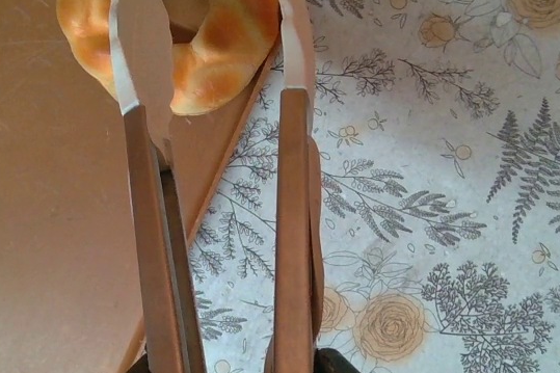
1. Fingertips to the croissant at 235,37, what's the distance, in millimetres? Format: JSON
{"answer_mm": 153}
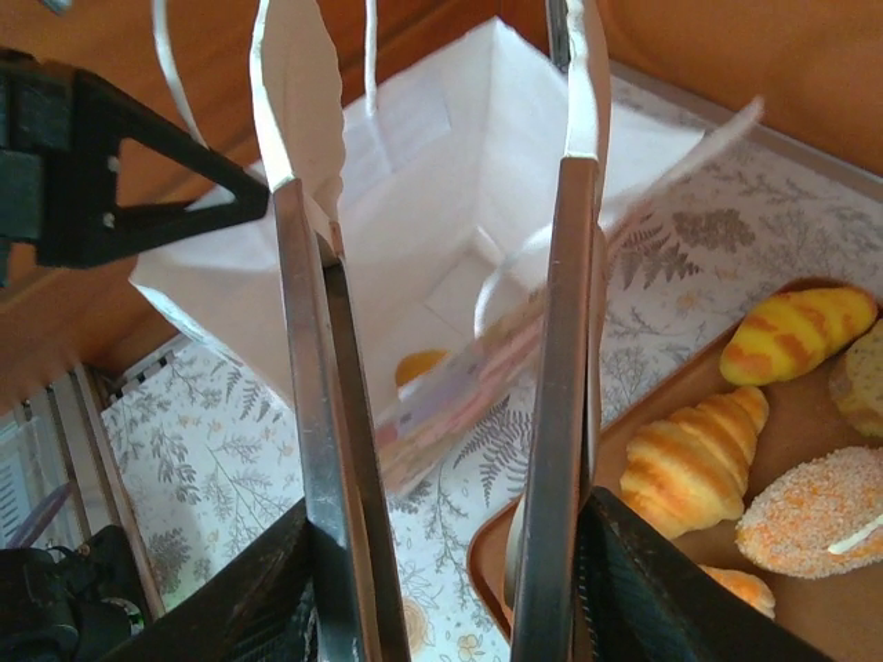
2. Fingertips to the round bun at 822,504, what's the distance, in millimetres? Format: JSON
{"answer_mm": 325}
